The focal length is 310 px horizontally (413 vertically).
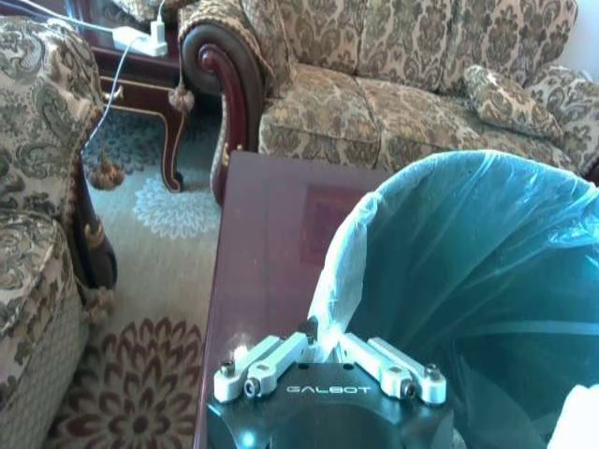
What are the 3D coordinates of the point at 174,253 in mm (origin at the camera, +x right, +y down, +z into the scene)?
(-555, 79, 1284)

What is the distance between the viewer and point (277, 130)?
4.110 feet

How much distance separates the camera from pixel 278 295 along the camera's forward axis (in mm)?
599

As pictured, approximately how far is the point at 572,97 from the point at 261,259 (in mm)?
2023

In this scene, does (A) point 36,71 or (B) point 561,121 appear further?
(B) point 561,121

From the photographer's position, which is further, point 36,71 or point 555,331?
point 36,71

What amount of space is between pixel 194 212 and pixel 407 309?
1.36 meters

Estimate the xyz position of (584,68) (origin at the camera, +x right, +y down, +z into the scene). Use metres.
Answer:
(2.087, -0.902, 2.271)

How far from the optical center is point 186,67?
1.17m

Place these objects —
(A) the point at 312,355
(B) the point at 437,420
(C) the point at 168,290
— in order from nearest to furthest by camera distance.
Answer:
(B) the point at 437,420 < (A) the point at 312,355 < (C) the point at 168,290

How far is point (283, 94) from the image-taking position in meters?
1.33

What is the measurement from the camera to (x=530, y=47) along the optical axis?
1.86 meters

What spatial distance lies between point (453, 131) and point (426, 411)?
1.55 meters

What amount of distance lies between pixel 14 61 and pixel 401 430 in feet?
3.12

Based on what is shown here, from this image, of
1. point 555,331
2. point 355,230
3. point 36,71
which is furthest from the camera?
point 36,71

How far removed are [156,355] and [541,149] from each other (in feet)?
6.31

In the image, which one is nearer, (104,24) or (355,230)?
(355,230)

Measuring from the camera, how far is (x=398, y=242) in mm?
208

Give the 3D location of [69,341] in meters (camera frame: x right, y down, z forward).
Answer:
(-0.670, 0.240, 0.853)

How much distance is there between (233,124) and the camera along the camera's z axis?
1.26 metres

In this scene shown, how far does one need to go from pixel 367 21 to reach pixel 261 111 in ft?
2.73

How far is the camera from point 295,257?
0.67 m

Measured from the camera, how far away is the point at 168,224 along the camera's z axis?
1.37 m
